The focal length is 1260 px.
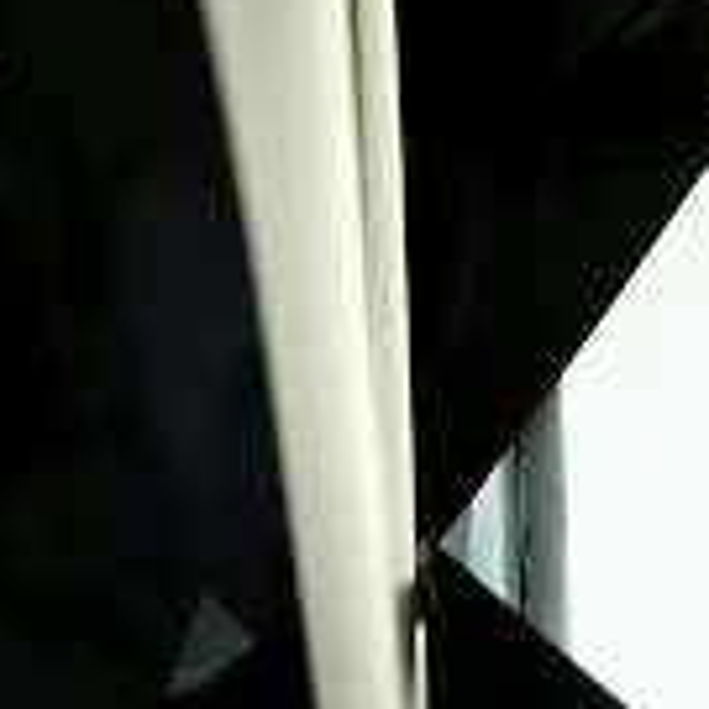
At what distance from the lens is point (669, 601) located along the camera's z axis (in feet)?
0.98

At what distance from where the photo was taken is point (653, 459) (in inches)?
11.68

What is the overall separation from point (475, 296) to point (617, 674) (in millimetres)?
100

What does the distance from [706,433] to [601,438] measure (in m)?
0.03

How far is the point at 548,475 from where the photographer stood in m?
0.29

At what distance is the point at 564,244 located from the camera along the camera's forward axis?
0.27 meters

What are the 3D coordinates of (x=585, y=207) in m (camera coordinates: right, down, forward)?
(0.050, -0.032, 0.273)

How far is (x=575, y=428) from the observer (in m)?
0.29

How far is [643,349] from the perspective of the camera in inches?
11.63

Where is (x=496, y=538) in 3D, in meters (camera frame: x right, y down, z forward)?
(0.032, 0.041, 0.283)

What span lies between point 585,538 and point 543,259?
0.07 metres

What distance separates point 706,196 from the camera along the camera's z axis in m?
0.30

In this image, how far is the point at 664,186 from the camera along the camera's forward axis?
11.09 inches

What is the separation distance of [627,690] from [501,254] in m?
0.11

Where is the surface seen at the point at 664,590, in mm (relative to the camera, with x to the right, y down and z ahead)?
(74, 56, 298)

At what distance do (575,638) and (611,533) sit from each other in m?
0.03

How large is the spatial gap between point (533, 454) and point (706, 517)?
50 mm

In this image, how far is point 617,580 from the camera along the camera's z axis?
29.3 centimetres
